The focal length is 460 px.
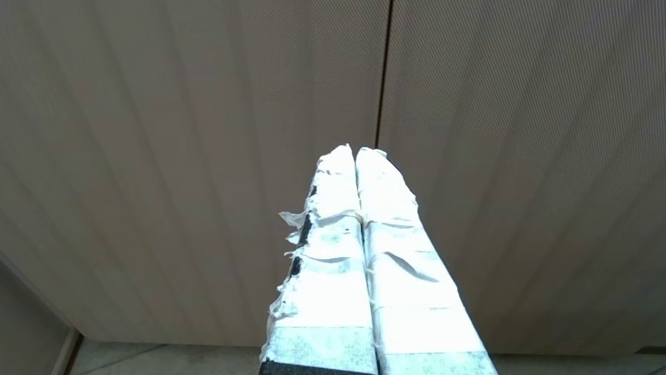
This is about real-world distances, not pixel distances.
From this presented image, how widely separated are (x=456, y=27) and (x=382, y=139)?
0.346 feet

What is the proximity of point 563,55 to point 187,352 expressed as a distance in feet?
2.294

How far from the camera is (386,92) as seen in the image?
33.4 cm

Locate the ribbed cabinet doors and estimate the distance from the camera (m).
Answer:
(145, 109), 0.350 m

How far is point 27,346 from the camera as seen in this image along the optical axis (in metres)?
0.643

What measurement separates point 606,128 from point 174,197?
14.61 inches

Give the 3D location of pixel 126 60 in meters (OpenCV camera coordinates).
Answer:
(-0.144, -0.089, 0.317)

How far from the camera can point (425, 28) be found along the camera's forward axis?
0.969 ft

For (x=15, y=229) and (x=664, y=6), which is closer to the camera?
(x=664, y=6)

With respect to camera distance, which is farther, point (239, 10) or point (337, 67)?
point (337, 67)

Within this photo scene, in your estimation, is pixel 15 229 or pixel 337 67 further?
pixel 15 229

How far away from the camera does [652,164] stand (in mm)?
391

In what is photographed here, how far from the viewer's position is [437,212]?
1.454ft

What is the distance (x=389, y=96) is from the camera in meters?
0.337

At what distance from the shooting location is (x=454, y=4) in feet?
0.928

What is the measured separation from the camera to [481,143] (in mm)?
373

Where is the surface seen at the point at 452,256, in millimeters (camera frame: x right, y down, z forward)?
(129, 75, 503)

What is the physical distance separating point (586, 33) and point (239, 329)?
0.566 metres
